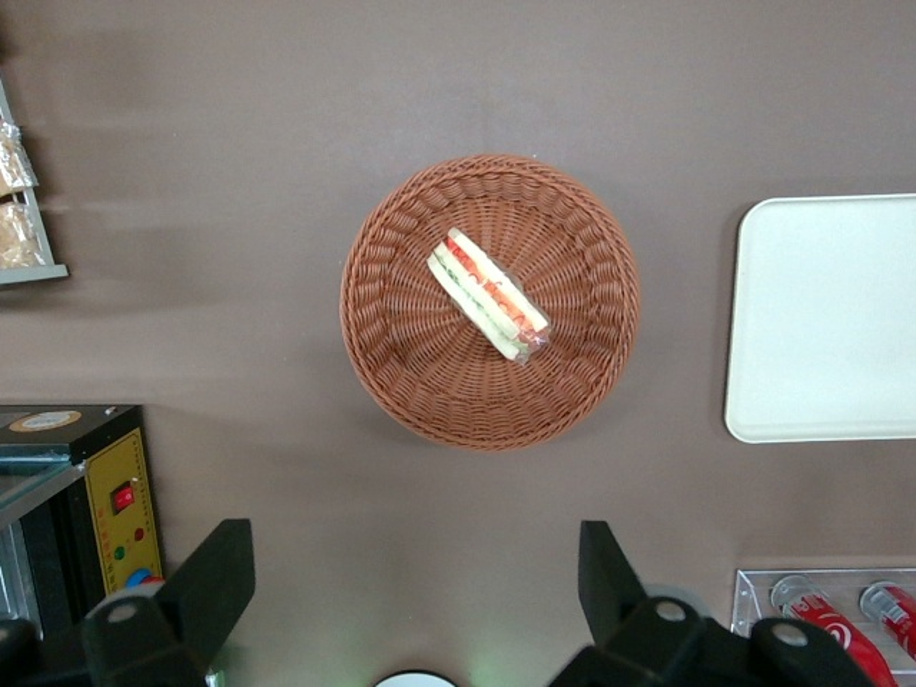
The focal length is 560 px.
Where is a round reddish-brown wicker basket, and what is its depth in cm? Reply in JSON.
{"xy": [388, 358], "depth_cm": 58.8}
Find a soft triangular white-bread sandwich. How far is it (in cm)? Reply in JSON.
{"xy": [487, 295], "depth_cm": 49.8}
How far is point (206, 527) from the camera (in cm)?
66.4
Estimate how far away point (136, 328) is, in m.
0.609
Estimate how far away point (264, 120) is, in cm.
55.8
